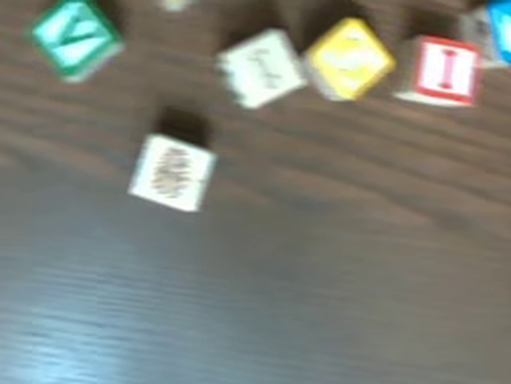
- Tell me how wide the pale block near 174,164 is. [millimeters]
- Around 34 mm.
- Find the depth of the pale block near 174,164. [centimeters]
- Around 30.7 cm.
